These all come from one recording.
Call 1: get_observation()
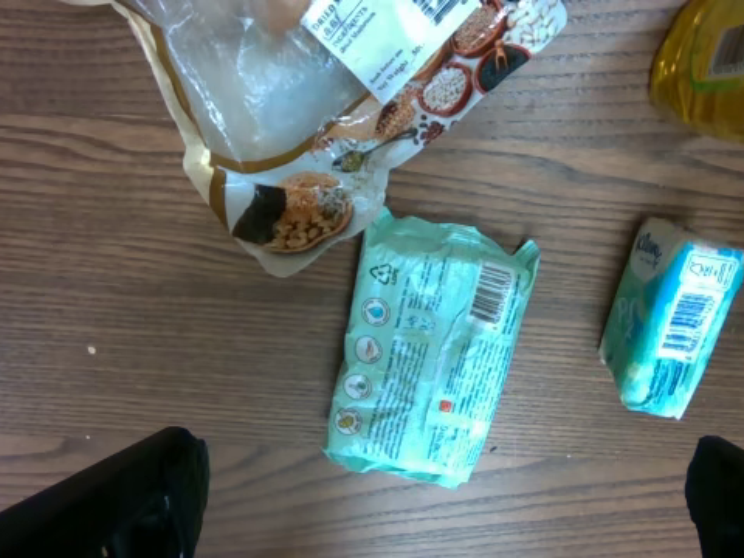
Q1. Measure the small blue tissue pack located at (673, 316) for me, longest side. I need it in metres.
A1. 0.074

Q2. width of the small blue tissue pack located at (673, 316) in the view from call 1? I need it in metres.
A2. 0.048

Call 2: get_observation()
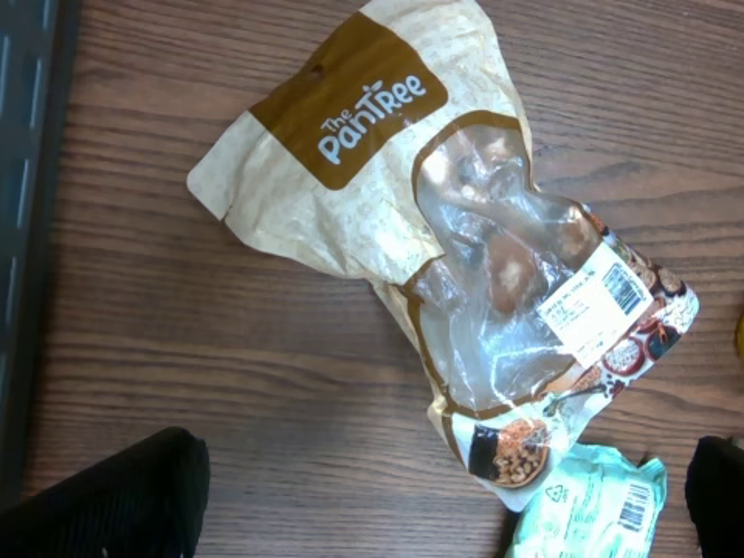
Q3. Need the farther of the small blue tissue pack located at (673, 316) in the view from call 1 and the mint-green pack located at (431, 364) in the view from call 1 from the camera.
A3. mint-green pack

